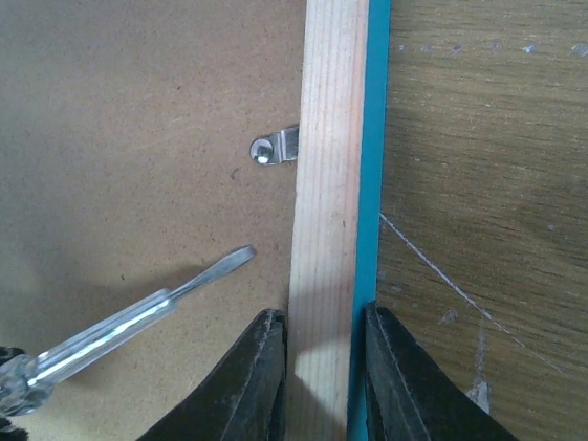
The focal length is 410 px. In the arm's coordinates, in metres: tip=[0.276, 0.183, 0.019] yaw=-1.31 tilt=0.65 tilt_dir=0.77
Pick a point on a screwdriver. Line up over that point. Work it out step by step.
Screwdriver: at (22, 383)
Spot straight below the gripper: (325, 332)
Gap right in the image: about -0.066 m
Gap up in the image: about -0.010 m
Image right, in the arm's axes = (cos(yaw), sin(yaw)) = (cos(-1.31), sin(-1.31)) = (0.258, -0.966)
Image up, in the arm's axes = (-sin(yaw), cos(yaw)) = (0.966, 0.258)
Move = gap right * image right + gap up * image up = -0.066 * (0.258, -0.966) + (-0.010) * (0.966, 0.258) = (-0.027, 0.061) m
Target = tip + move = (0.276, 0.183) + (-0.027, 0.061) = (0.249, 0.244) m
Distance to move = sqrt((-0.027)^2 + 0.061^2) = 0.067 m
Lined up to begin with (within 0.02 m)? 0.067 >= 0.02, so no
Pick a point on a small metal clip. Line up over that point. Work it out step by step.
Small metal clip: at (274, 148)
Spot straight below the gripper: (325, 332)
Gap right in the image: about -0.015 m
Gap up in the image: about 0.045 m
Image right, in the arm's axes = (cos(yaw), sin(yaw)) = (cos(-1.31), sin(-1.31)) = (0.258, -0.966)
Image up, in the arm's axes = (-sin(yaw), cos(yaw)) = (0.966, 0.258)
Move = gap right * image right + gap up * image up = -0.015 * (0.258, -0.966) + 0.045 * (0.966, 0.258) = (0.040, 0.026) m
Target = tip + move = (0.276, 0.183) + (0.040, 0.026) = (0.316, 0.209) m
Distance to move = sqrt(0.040^2 + 0.026^2) = 0.048 m
Lined up to begin with (within 0.02 m)? 0.048 >= 0.02, so no
